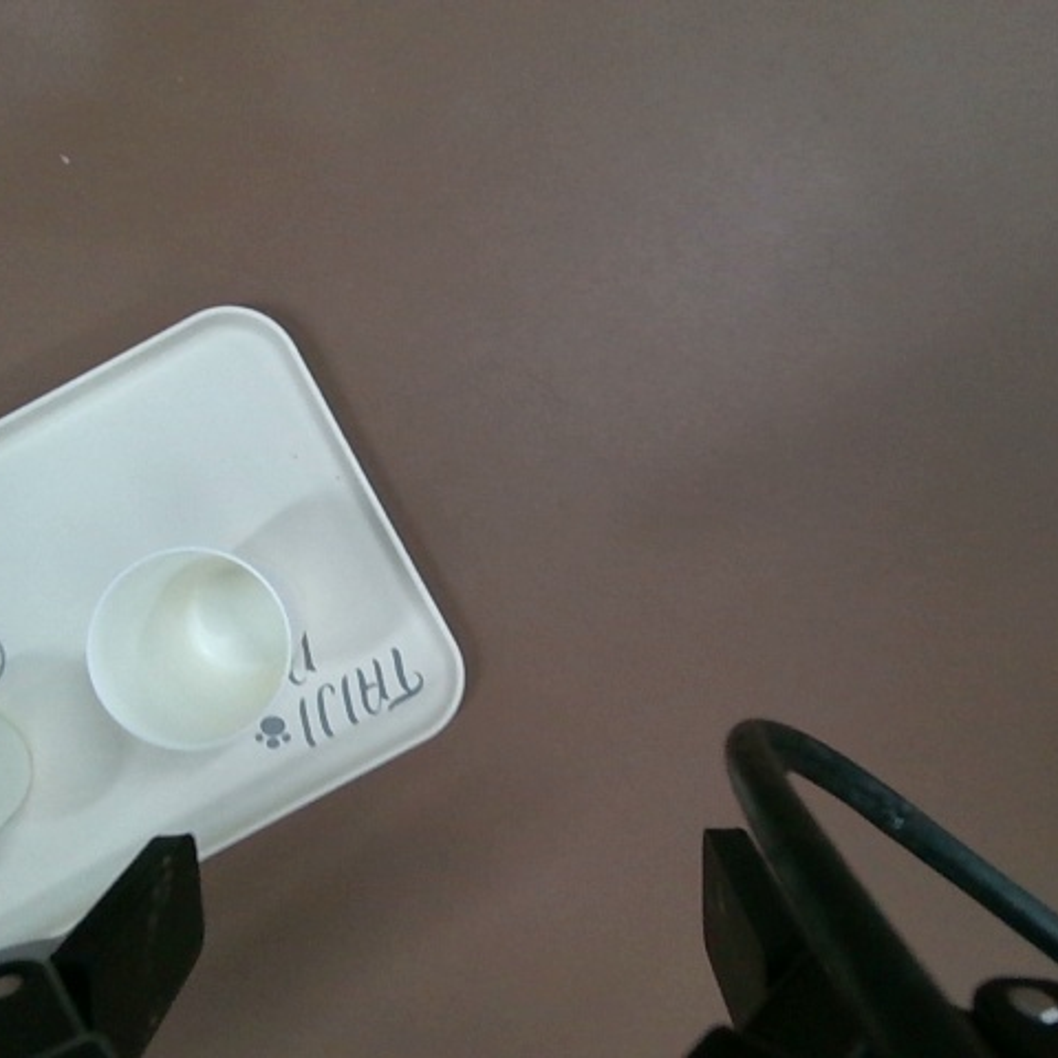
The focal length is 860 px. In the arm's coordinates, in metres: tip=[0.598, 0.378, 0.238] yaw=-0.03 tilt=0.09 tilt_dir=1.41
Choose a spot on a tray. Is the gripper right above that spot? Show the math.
Tray: at (203, 439)
Spot straight below the gripper: (473, 642)
Offset right in the picture ≈ -0.124 m
Offset up in the picture ≈ 0.097 m
Picture right, in the arm's axes = (cos(yaw), sin(yaw)) = (cos(-0.03), sin(-0.03)) = (1.000, -0.030)
Picture up, in the arm's axes = (-sin(yaw), cos(yaw)) = (0.030, 1.000)
Move = offset right · picture right + offset up · picture up = -0.124 · (1.000, -0.030) + 0.097 · (0.030, 1.000) = (-0.121, 0.101) m
Target = tip + move = (0.598, 0.378) + (-0.121, 0.101) = (0.477, 0.479) m
Length of the move = √((-0.121)² + 0.101²) = 0.158 m
Lined up (within 0.02 m)? 0.158 ≥ 0.02, so no
